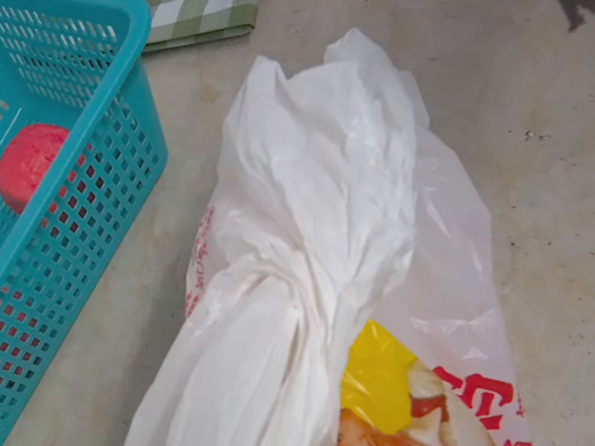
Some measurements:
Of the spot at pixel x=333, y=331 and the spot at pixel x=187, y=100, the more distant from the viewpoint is the spot at pixel x=187, y=100.
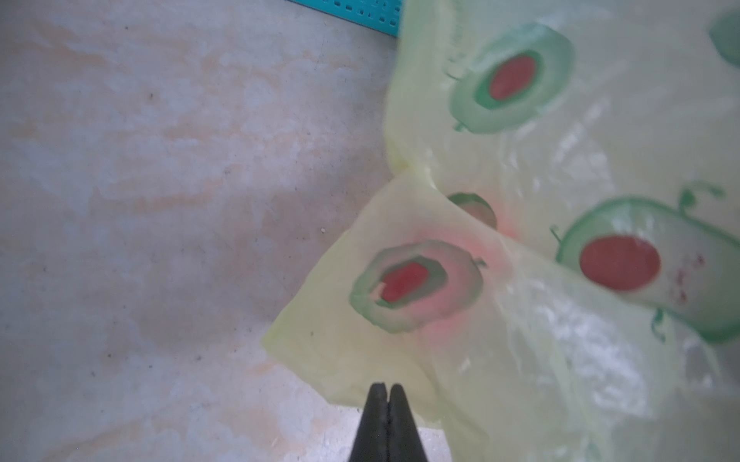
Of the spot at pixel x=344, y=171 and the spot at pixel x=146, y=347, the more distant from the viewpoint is the spot at pixel x=344, y=171.
